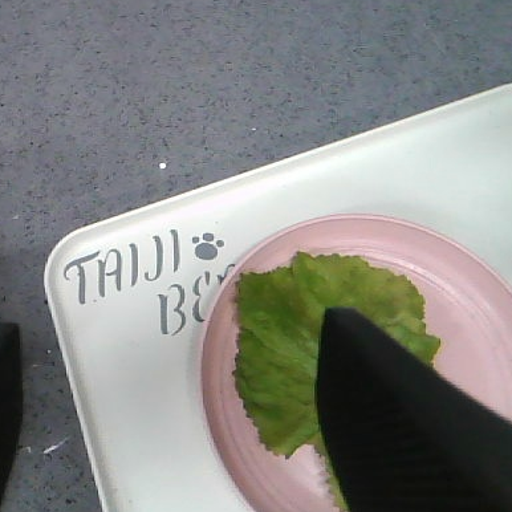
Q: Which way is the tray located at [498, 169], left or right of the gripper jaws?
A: It's right for the tray located at [498, 169].
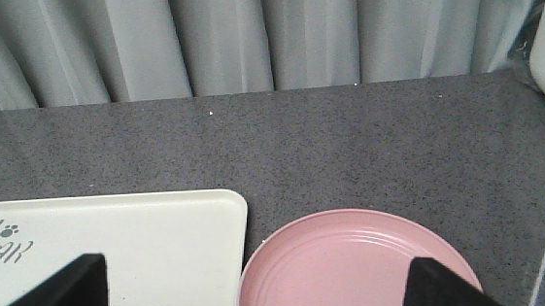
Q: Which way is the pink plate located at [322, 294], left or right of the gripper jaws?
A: It's right for the pink plate located at [322, 294].
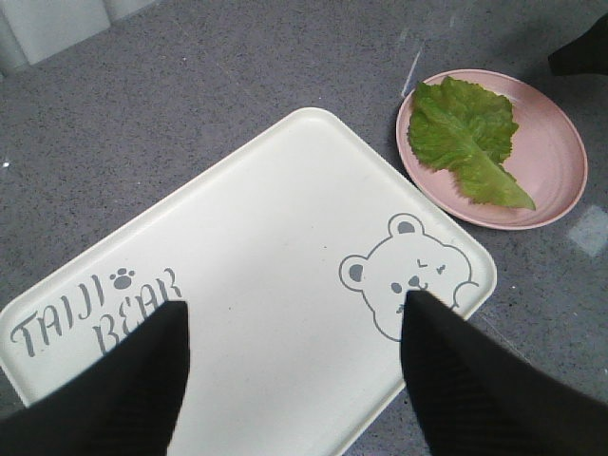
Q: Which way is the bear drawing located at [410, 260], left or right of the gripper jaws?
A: It's right for the bear drawing located at [410, 260].
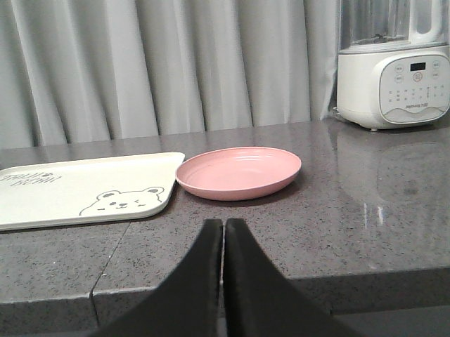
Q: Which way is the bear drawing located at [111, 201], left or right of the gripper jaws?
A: It's left for the bear drawing located at [111, 201].
